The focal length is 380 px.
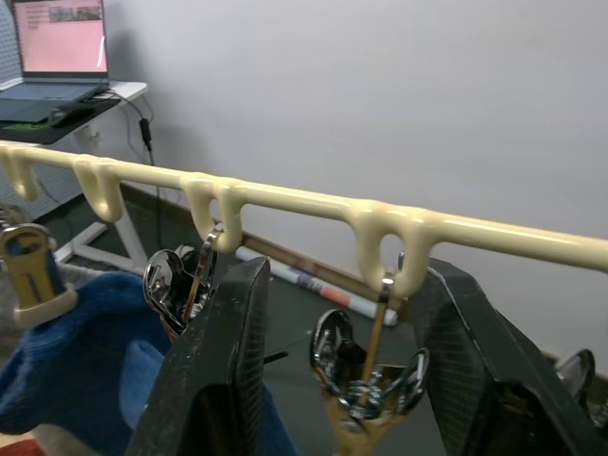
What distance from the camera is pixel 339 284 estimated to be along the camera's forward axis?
1.16 meters

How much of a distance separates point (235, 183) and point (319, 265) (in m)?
1.07

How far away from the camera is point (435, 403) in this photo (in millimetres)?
81

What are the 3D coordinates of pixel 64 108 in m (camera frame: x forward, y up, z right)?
(0.888, 0.286, -0.571)

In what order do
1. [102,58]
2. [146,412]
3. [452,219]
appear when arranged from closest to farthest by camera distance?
[146,412]
[452,219]
[102,58]

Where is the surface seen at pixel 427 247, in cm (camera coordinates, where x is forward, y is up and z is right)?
(8.4, -0.4, 2.8)

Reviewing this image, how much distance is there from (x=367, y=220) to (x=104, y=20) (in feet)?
3.82

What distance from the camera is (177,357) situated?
6.5 cm

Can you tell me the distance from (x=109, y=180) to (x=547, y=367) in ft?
0.41

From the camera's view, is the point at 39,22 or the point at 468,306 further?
the point at 39,22

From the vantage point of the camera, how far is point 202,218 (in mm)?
114

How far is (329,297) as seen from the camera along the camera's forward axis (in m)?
1.14

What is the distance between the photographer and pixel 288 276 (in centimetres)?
119.3

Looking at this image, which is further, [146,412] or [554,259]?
[554,259]

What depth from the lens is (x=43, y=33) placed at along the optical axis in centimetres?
101.4

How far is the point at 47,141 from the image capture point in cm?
81.6

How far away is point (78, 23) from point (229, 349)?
1.23 m
